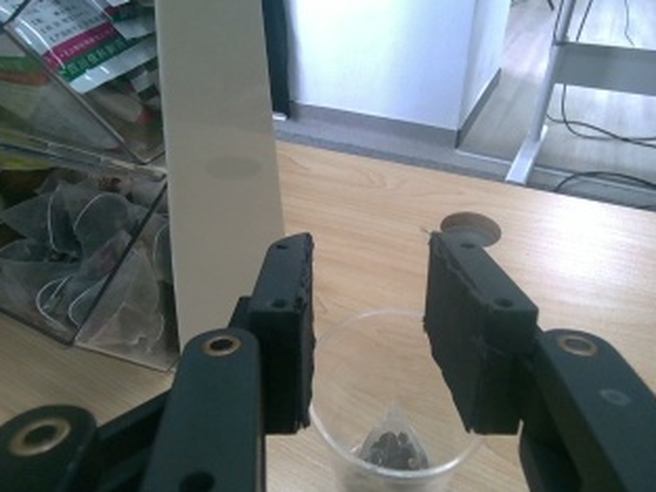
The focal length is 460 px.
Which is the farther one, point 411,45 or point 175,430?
point 411,45

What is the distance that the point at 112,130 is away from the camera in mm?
205

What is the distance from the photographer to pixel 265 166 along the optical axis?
11.80 inches

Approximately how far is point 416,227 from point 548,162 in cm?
154.9

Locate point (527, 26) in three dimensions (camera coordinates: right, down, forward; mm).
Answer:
(1348, -1491, 3046)

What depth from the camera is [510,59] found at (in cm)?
256.2

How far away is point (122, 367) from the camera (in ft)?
0.949

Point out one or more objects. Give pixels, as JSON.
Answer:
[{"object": "clear plastic cup", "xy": [399, 411]}, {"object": "small dark-filled tea bag", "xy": [390, 451]}]

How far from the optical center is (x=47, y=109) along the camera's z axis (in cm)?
20.4

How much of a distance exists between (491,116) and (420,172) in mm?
1738

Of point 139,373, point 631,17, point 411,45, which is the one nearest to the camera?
point 139,373

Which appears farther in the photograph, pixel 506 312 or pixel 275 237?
pixel 275 237

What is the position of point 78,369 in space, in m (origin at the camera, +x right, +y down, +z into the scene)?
(-0.158, 0.078, 0.289)

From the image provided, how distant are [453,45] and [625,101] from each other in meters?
1.042

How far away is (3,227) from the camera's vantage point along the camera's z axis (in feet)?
0.963

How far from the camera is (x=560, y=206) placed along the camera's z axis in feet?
1.336

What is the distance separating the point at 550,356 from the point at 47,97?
0.211 metres

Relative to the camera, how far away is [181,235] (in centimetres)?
24.4
